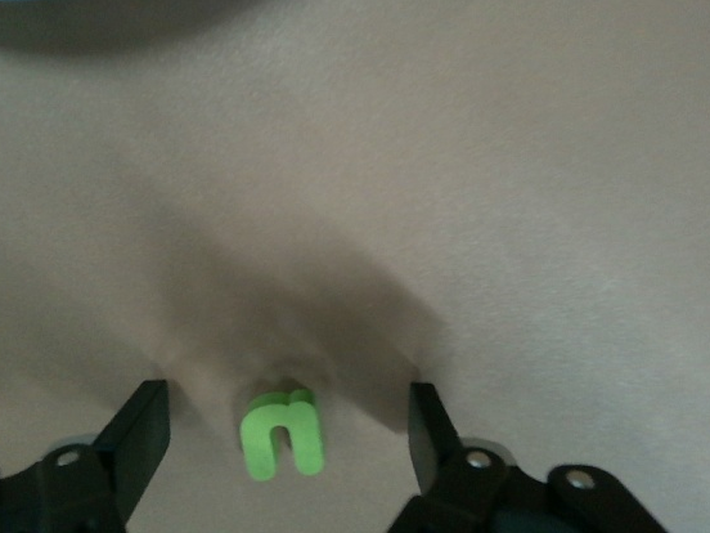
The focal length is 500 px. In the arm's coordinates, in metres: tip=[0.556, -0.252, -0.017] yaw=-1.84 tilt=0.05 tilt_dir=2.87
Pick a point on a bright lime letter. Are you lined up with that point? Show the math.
Bright lime letter: pixel (305, 433)
Going straight down, the gripper lands at: (287, 418)
Offset right in the picture ≈ 0.007 m
Offset up in the picture ≈ 0.005 m, ignoring height (the point only appears below the landing spot because of the viewpoint)
Picture right, in the arm's axes = (cos(yaw), sin(yaw)) = (cos(-1.84), sin(-1.84)) = (-0.266, -0.964)
Picture up, in the arm's axes = (-sin(yaw), cos(yaw)) = (0.964, -0.266)
Move = offset right × picture right + offset up × picture up = 0.007 × (-0.266, -0.964) + 0.005 × (0.964, -0.266) = (0.003, -0.008) m
Goal = tip + move = (0.556, -0.252) + (0.003, -0.008) = (0.559, -0.260) m
Distance to move = √(0.003² + (-0.008)²) = 0.009 m
Lined up (within 0.02 m)? 0.009 < 0.02, so yes
